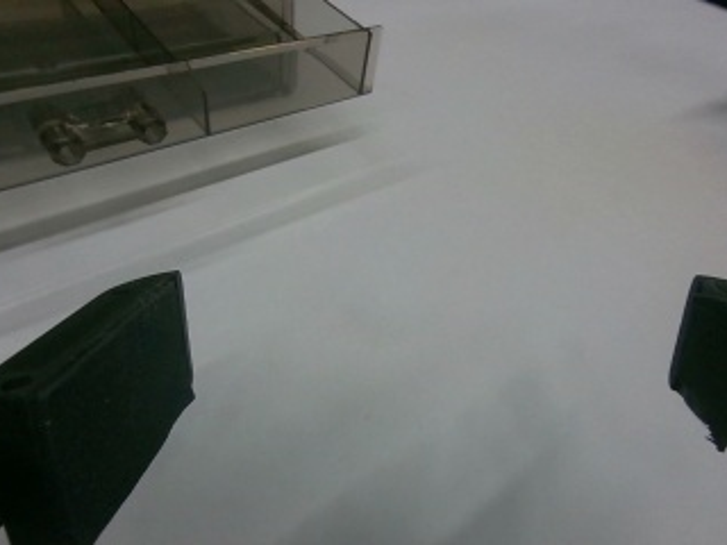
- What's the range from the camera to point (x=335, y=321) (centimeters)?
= 17.9
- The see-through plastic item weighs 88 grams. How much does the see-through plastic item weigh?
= 88 grams
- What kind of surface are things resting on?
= A plain white surface
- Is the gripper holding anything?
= No, the gripper is open and there is nothing between its jaws.
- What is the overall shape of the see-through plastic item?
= Rectangular, like a box
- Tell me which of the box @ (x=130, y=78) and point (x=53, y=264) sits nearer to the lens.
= box @ (x=130, y=78)
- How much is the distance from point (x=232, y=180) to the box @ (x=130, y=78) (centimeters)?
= 7.3
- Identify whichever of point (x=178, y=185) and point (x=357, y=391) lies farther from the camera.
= point (x=178, y=185)
